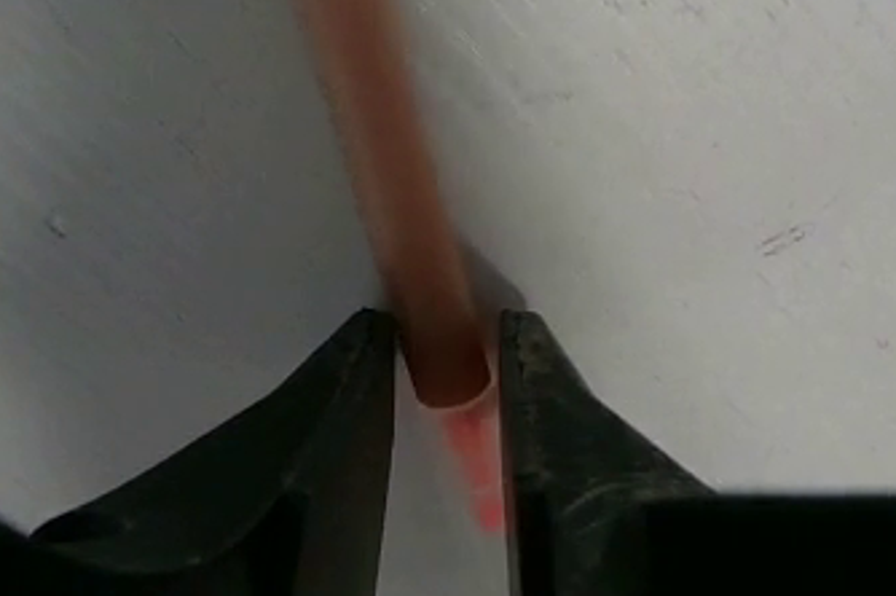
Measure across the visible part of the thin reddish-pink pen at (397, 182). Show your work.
Real size ≈ 1.1 cm
Endpoints: (356, 194), (436, 171)
Size in the image = √((436 − 356)² + (194 − 171)²) = 83 px
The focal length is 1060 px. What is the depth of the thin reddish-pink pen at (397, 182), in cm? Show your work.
Distance from the camera = focal length × real size ÷ size in the image = 1060 × 1.1 ÷ 83 = 14.0 cm
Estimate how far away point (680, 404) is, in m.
0.161
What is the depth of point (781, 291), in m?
0.153
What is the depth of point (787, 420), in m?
0.164
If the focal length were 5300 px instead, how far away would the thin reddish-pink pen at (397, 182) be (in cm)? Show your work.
Distance from the camera = focal length × real size ÷ size in the image = 5300 × 1.1 ÷ 83 = 70.2 cm
